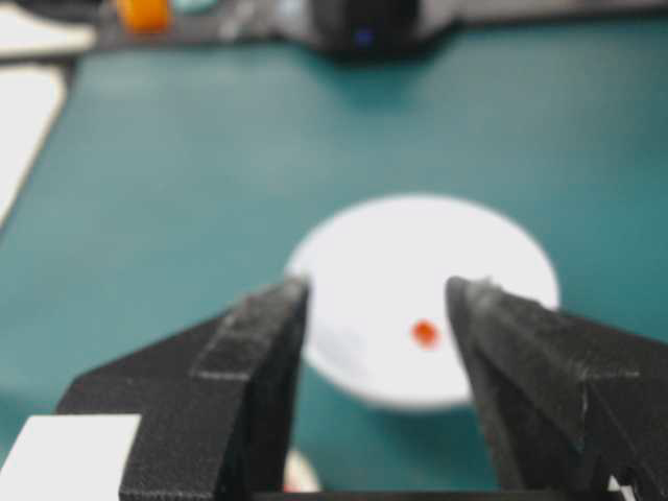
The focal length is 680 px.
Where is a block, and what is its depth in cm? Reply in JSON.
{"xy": [425, 332], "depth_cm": 41.7}
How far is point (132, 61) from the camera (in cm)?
74.0
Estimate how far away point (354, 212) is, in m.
0.44
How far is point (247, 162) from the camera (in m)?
0.59
